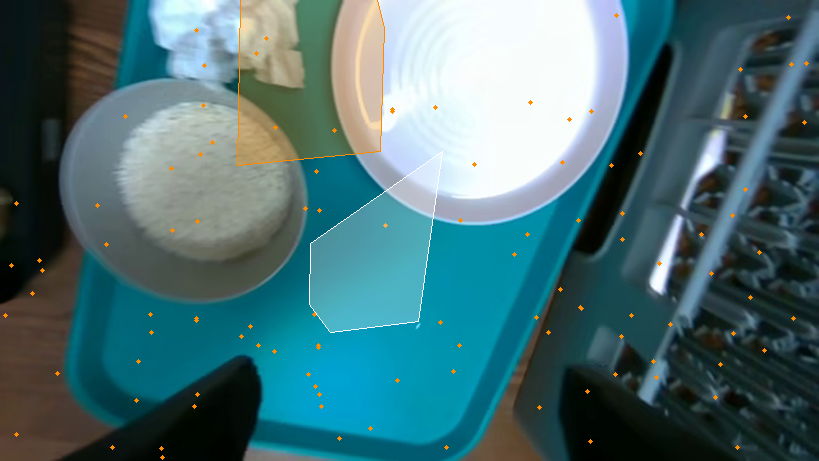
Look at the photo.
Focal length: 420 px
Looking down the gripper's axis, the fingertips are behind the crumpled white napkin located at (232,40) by sixteen centimetres.
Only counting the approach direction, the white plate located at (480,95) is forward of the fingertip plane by twenty-one centimetres.
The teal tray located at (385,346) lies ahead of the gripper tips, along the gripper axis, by seventeen centimetres.
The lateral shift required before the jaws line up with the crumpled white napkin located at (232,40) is nine centimetres to the left.
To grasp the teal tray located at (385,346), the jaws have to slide left.
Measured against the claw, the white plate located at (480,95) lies right.
